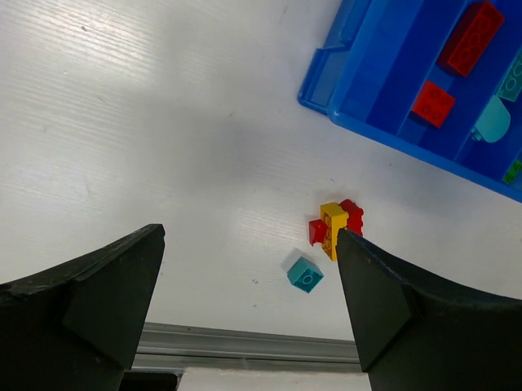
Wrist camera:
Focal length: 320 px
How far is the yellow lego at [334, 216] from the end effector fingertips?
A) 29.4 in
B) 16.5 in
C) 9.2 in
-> C
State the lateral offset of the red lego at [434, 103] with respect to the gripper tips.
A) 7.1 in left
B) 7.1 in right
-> B
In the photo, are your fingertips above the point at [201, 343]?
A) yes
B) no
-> A
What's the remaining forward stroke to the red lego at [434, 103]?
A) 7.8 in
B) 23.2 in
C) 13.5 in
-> A
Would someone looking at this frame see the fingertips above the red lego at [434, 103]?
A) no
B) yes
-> A
